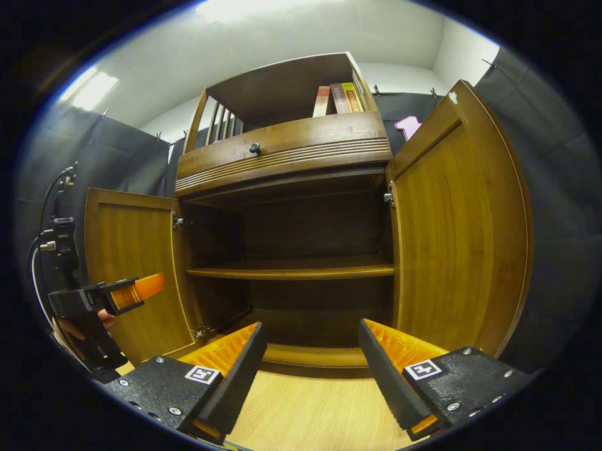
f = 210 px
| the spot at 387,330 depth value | 0.11 meters. |
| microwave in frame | False. |
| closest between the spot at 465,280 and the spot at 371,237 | The spot at 465,280. |
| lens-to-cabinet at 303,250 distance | 0.82 meters. |
